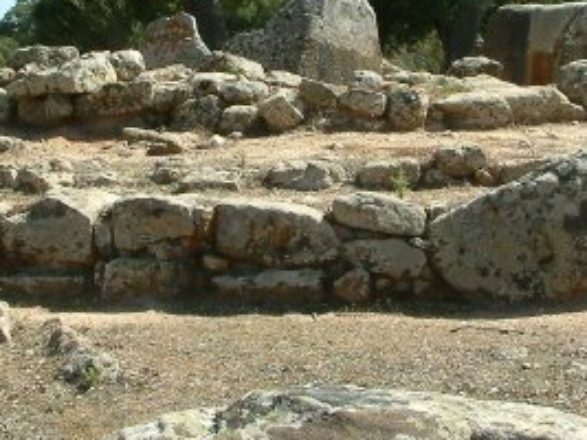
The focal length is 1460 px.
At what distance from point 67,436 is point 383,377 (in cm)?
160

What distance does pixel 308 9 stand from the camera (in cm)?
1651

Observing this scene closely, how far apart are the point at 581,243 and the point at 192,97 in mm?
6197

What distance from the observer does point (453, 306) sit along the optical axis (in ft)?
27.9

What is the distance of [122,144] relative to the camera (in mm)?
13112

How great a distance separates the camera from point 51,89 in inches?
534

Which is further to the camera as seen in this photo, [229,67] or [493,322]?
[229,67]

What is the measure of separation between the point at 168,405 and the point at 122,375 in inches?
18.2

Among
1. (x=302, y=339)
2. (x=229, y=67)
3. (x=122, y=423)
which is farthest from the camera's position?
(x=229, y=67)

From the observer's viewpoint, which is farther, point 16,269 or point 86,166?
point 86,166

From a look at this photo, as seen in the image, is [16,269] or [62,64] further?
[62,64]

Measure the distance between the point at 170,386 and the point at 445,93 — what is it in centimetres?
839

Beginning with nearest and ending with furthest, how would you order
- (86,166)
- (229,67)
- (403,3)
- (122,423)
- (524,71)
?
(122,423) → (86,166) → (229,67) → (524,71) → (403,3)

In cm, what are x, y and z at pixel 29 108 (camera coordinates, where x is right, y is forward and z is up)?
(-247, 1370, 104)

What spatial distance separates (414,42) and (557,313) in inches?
1204

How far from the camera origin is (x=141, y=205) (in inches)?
345

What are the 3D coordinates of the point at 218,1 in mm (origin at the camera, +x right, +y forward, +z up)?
(-1398, 27261, 4095)

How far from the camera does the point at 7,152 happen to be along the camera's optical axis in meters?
12.5

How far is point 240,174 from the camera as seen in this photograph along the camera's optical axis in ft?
36.0

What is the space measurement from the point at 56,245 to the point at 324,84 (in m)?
5.50

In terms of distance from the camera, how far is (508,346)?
7.41 meters

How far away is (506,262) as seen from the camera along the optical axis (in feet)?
27.8

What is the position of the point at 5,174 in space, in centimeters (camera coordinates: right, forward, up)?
(-220, 1121, 35)
